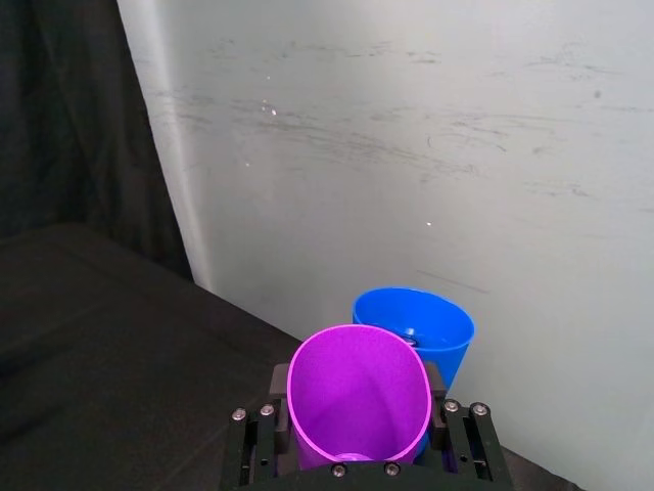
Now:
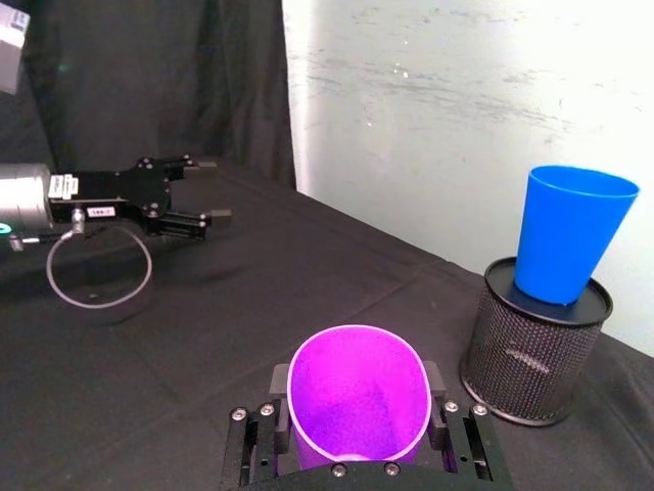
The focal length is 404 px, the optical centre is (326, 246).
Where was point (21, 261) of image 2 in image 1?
out of view
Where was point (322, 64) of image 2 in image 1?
[189, 102]
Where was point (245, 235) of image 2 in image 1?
[74, 348]
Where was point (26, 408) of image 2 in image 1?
out of view
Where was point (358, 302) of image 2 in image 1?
[195, 441]
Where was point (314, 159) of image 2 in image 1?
[199, 201]
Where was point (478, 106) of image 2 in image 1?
[351, 145]
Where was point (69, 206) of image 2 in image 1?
out of view
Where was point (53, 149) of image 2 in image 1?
out of view
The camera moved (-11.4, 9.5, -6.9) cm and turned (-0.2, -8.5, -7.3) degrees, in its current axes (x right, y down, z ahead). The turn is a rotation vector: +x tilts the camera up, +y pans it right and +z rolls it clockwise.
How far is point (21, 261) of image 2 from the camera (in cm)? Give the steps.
Same point in image 1: out of view, so can't triangulate
Depth ≈ 46.9 cm
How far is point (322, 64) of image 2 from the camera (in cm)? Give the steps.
Same point in image 1: (189, 102)
Lens distortion: small
Corrected for the turn = (189, 102) rotated by (0.2, 8.5, 7.3) degrees = (271, 93)
Parallax in x = 271 - 322 = -51 px
Pixels from centre = 271 - 326 = -55 px
Depth = (focal length × move right - pixels from centre × move ahead) / parallax = (404 × (-11.4) - (-55) × (-6.9)) / (-51) = (-4605.6 - 379.5) / (-51) = -4985.1 / (-51) = 97.7 cm
